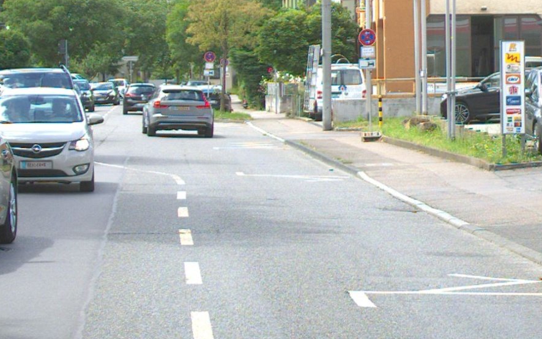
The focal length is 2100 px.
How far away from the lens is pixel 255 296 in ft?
49.2

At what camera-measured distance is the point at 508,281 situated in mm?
16729

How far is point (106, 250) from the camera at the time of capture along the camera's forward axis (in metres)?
19.0

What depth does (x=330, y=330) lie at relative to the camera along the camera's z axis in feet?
42.4

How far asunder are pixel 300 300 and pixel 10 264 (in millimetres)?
3564

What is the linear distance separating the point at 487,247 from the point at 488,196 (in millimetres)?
7881

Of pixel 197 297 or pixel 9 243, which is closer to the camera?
pixel 197 297

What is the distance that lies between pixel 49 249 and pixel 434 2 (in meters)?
44.3

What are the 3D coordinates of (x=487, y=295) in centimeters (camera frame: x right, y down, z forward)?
(161, 93, 1553)

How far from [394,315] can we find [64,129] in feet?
51.9

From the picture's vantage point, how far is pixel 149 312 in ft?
46.1

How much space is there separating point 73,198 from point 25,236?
6697 millimetres

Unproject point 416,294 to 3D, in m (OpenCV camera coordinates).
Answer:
(1.08, 0.92, 15.58)

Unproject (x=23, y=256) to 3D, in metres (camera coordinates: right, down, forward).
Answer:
(-2.13, 0.74, 18.14)

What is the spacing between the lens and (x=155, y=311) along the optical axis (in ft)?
46.0

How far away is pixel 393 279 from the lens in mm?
16582

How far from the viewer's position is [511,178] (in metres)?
32.9

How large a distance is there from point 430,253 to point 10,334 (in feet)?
24.5

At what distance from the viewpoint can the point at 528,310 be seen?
14.5 metres
